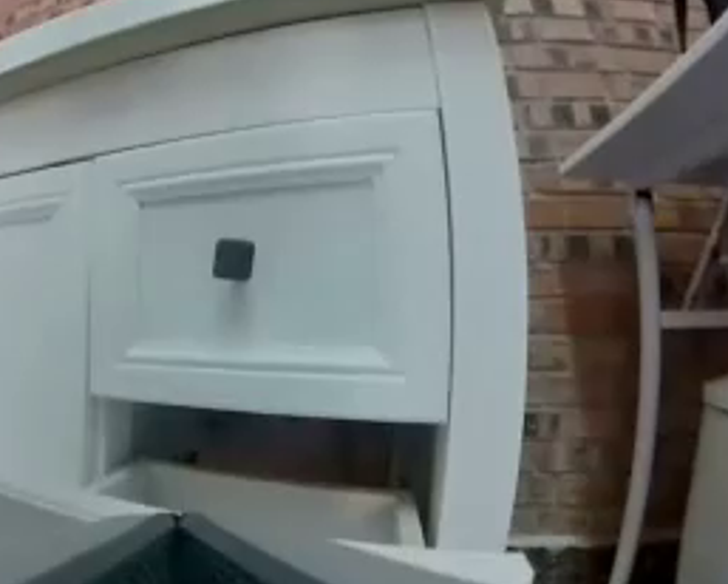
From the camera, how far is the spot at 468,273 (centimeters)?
about 31.0 centimeters
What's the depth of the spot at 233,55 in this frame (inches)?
about 12.9 inches
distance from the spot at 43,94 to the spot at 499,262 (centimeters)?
about 45.0 centimeters
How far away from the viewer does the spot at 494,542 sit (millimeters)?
about 296 millimeters
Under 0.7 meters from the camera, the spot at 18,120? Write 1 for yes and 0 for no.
1
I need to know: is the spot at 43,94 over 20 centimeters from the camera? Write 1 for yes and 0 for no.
1
